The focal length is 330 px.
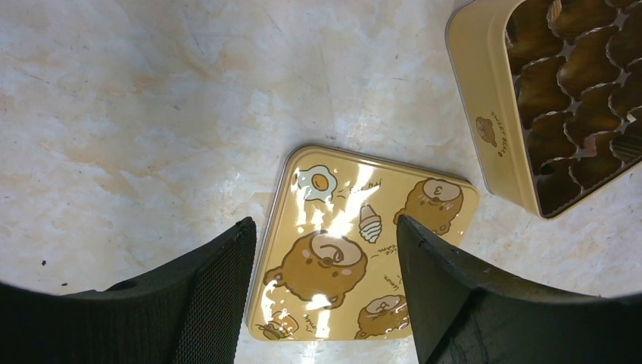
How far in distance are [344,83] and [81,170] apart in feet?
0.620

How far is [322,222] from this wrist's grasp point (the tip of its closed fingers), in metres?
0.117

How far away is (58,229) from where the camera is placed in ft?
0.730

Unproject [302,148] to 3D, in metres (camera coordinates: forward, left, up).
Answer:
(0.246, 0.018, 0.025)

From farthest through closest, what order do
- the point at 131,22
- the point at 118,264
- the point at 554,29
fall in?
the point at 118,264 > the point at 554,29 > the point at 131,22

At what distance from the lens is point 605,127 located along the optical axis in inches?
10.50

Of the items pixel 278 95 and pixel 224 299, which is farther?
pixel 278 95

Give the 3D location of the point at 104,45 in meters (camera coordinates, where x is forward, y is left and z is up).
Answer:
(0.193, 0.132, 0.081)

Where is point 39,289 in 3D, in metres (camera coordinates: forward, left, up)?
(0.234, 0.207, -0.077)

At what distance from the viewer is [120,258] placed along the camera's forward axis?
0.795 ft

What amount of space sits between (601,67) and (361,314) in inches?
11.16

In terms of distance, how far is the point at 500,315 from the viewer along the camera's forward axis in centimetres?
6.6

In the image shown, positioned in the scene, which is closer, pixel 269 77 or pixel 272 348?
pixel 269 77

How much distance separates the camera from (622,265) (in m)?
0.434

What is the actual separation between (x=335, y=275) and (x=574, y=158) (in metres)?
0.220

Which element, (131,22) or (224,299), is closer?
(224,299)

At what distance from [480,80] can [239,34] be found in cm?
17.2

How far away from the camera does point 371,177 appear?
10.31 inches

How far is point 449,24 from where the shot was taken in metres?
0.244

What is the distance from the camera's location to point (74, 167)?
0.212 metres

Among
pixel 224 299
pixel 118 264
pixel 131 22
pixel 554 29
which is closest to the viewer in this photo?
pixel 224 299

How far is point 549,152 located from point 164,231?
1.015 feet

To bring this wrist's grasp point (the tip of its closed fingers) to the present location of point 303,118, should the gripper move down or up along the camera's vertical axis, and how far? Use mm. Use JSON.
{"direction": "up", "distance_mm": 66}

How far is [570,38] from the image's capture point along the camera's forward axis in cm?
22.7

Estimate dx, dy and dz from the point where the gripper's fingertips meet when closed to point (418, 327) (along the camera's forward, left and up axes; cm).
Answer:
(-3.2, -3.3, -3.3)

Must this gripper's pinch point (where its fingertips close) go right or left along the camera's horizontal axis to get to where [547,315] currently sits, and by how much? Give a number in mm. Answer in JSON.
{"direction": "right", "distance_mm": 36}

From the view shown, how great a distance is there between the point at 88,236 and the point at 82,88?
104mm
